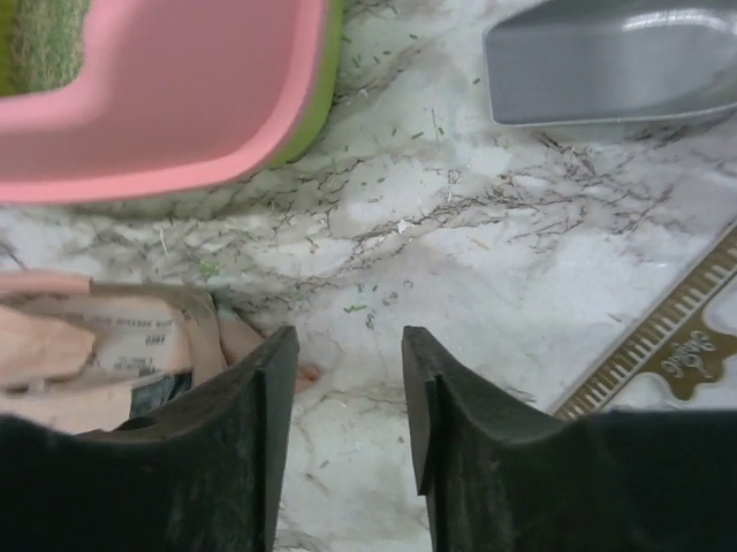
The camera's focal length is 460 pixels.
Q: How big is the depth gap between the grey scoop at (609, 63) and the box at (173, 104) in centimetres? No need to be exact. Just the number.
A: 5
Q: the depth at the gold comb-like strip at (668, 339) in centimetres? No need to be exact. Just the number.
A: 23
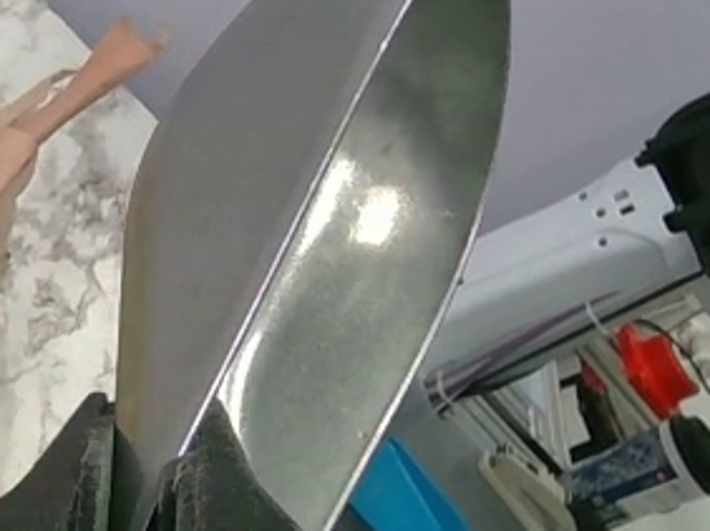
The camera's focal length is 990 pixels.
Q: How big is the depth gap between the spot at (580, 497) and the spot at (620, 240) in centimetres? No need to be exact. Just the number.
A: 49
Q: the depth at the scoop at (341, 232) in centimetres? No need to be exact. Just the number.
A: 20
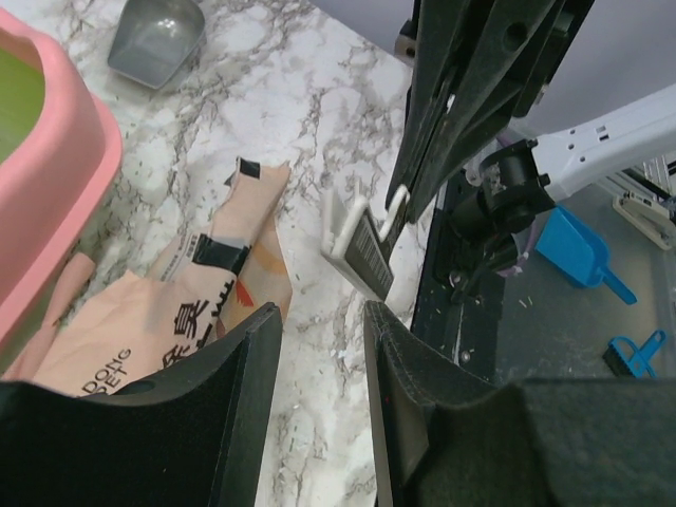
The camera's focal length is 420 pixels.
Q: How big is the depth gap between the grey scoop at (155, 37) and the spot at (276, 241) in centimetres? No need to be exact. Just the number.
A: 15
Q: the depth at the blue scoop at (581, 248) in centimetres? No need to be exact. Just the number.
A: 67
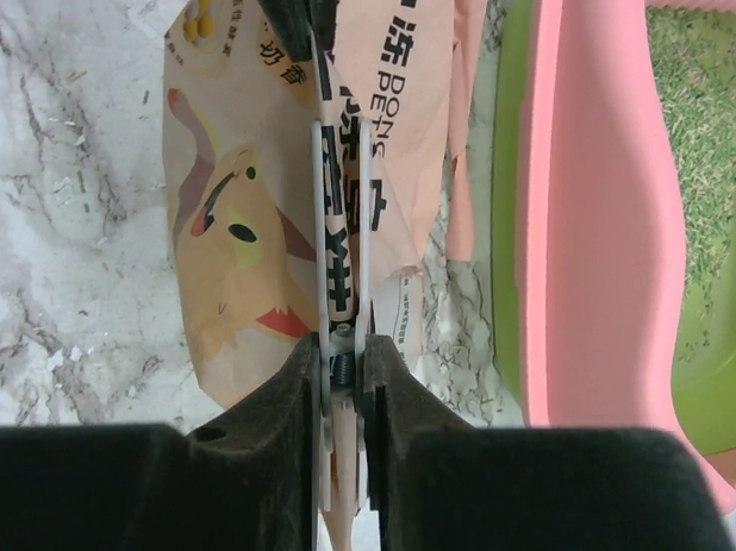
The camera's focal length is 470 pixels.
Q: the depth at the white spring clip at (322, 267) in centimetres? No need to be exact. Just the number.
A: 14
